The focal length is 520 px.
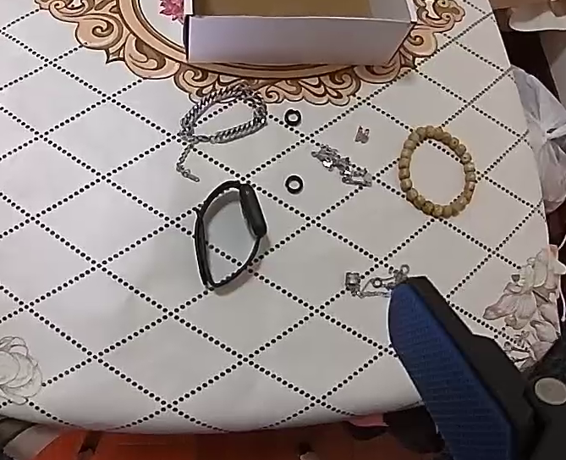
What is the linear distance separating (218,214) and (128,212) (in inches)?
2.71

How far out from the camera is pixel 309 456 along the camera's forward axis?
75.7 centimetres

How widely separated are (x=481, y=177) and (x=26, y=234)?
0.385 m

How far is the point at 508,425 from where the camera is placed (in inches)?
3.04

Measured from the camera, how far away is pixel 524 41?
0.982 meters

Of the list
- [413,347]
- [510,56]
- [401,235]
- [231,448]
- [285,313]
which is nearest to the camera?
[413,347]

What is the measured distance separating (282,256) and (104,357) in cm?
15.2

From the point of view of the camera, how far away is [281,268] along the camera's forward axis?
39.5 cm

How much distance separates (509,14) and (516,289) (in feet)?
2.002

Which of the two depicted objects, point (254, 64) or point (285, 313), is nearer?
point (285, 313)

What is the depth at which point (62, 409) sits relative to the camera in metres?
0.341

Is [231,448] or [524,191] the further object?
[231,448]

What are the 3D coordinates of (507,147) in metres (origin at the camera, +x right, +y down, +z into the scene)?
(0.215, -0.067, 0.457)

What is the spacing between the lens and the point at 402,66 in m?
0.454

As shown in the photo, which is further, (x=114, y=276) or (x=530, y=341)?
(x=530, y=341)

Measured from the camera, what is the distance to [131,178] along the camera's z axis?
0.387 meters

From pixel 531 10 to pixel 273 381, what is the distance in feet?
2.672

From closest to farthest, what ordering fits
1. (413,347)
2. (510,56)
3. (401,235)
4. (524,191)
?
(413,347) < (401,235) < (524,191) < (510,56)

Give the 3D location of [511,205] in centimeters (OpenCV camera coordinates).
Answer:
(21.0, -1.4, 44.3)

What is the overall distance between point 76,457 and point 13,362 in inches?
17.58

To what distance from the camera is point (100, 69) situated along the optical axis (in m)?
0.400

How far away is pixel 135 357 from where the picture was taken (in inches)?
14.19

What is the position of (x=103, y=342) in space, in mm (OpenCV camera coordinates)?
(-126, 86, 358)
